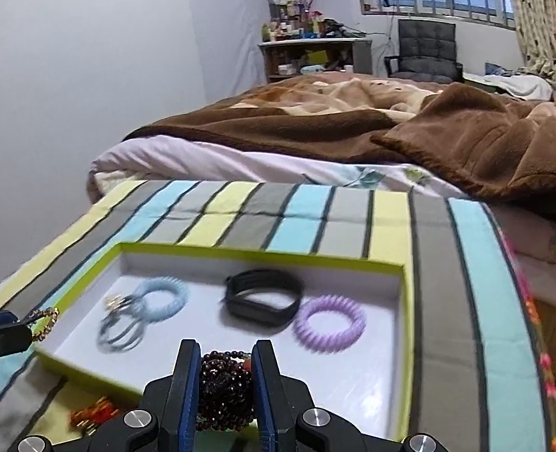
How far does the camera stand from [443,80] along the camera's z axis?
6.477 feet

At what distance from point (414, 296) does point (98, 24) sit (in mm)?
1658

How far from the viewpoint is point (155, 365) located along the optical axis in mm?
233

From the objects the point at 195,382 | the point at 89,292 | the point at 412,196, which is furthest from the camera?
the point at 412,196

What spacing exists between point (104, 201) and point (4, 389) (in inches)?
13.92

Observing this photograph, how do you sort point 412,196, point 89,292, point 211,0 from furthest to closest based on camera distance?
point 211,0 > point 412,196 > point 89,292

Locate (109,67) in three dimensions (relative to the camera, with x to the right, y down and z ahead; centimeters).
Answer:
(-74.4, -76.4, 136.4)

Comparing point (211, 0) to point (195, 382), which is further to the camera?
point (211, 0)

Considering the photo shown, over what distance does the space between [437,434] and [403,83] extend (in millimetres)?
1527

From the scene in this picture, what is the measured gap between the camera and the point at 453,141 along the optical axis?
0.632 m

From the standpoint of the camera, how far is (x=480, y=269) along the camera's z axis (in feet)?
0.980

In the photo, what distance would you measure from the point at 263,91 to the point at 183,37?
973 millimetres

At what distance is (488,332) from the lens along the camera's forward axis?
9.20 inches

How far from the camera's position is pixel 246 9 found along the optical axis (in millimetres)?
2180

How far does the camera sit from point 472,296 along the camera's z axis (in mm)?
271

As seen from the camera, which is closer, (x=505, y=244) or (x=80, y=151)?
(x=505, y=244)

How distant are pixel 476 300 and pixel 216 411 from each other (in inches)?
10.02

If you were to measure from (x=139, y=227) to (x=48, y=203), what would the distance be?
1.120 m

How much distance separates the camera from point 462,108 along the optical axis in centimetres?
68.3

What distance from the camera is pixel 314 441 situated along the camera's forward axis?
0.067 m

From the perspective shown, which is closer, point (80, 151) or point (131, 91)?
point (80, 151)

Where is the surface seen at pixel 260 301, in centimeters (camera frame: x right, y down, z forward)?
(-1.3, 5.8, 26.4)

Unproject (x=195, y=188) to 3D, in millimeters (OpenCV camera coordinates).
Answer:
(-123, -58, 512)
